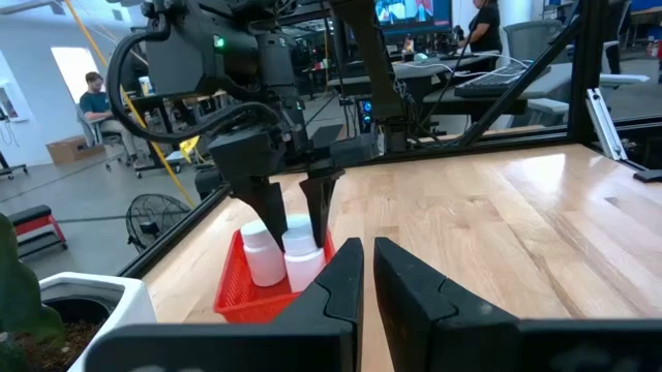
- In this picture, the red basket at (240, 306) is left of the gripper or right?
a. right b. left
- b
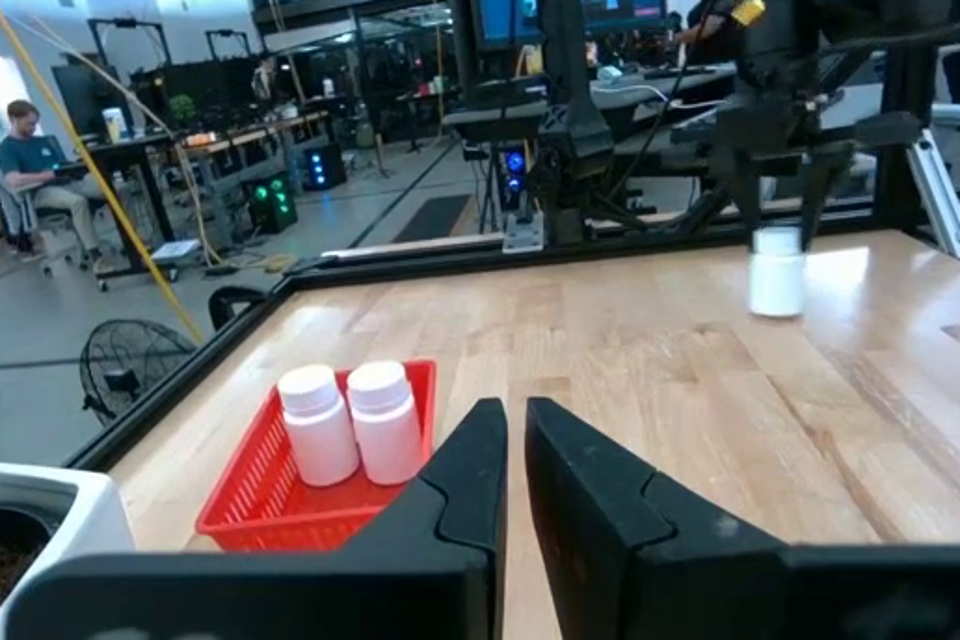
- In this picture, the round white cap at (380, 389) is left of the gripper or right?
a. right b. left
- b
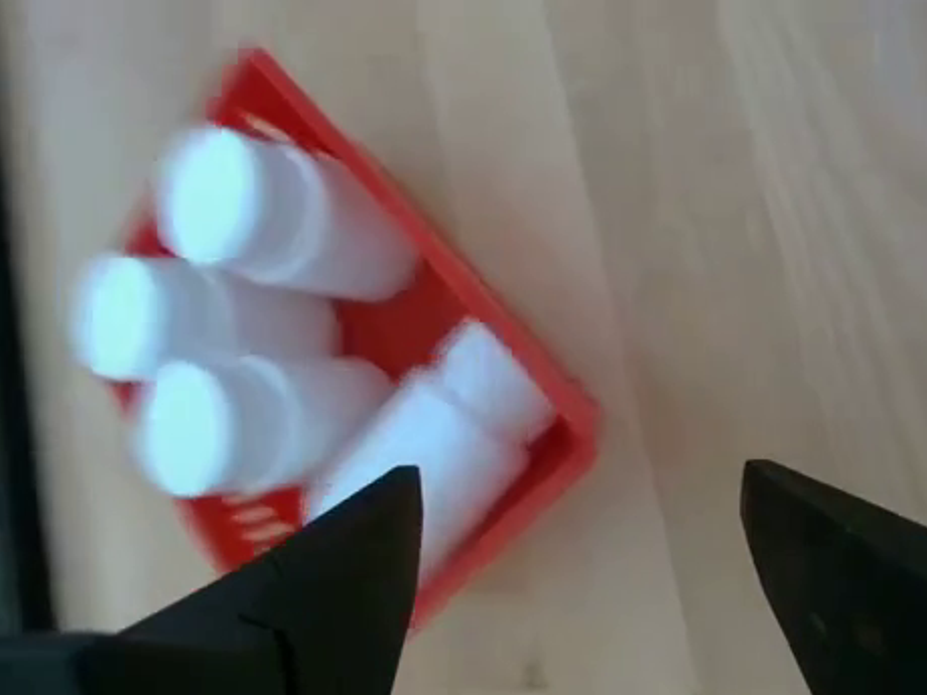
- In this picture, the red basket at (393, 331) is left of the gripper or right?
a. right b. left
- b
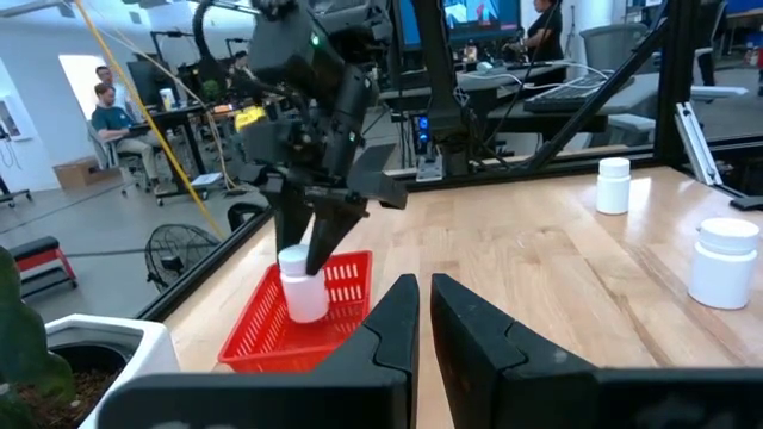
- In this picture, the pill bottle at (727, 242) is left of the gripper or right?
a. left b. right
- b
